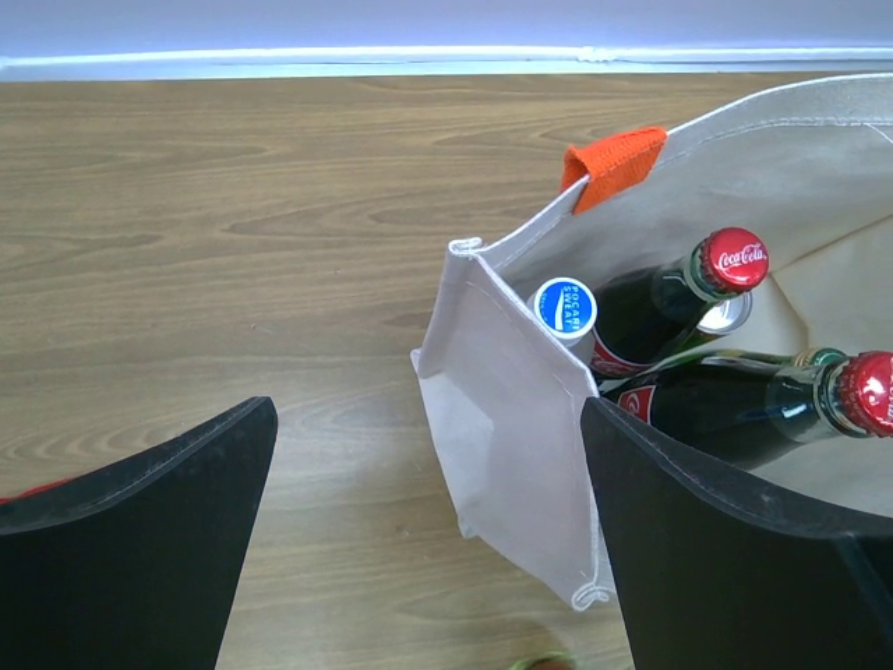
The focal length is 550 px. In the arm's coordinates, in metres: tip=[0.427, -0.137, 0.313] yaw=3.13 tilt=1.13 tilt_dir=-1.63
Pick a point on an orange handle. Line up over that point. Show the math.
Orange handle: pixel (618, 161)
Spot straight below the gripper: (404, 457)
Offset right in the picture ≈ 0.075 m
Offset up in the picture ≈ 0.100 m
Picture right, in the arm's axes = (cos(yaw), sin(yaw)) = (cos(3.13), sin(3.13)) = (-1.000, 0.012)
Picture up, in the arm's axes = (-sin(yaw), cos(yaw)) = (-0.012, -1.000)
Move = offset right × picture right + offset up × picture up = 0.075 × (-1.000, 0.012) + 0.100 × (-0.012, -1.000) = (-0.076, -0.099) m
New position = tip + move = (0.427, -0.137) + (-0.076, -0.099) = (0.351, -0.236) m
Distance to move = √((-0.076)² + (-0.099)²) = 0.125 m
Lined up to begin with (within 0.02 m)? 0.125 ≥ 0.02, so no
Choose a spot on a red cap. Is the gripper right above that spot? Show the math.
Red cap: pixel (733, 251)
Spot straight below the gripper: (404, 457)
Offset right in the picture ≈ 0.126 m
Offset up in the picture ≈ 0.070 m
Picture right, in the arm's axes = (cos(yaw), sin(yaw)) = (cos(3.13), sin(3.13)) = (-1.000, 0.012)
Picture up, in the arm's axes = (-sin(yaw), cos(yaw)) = (-0.012, -1.000)
Move = offset right × picture right + offset up × picture up = 0.126 × (-1.000, 0.012) + 0.070 × (-0.012, -1.000) = (-0.127, -0.068) m
New position = tip + move = (0.427, -0.137) + (-0.127, -0.068) = (0.300, -0.205) m
Distance to move = √((-0.127)² + (-0.068)²) = 0.144 m
Lined up (within 0.02 m)? 0.144 ≥ 0.02, so no
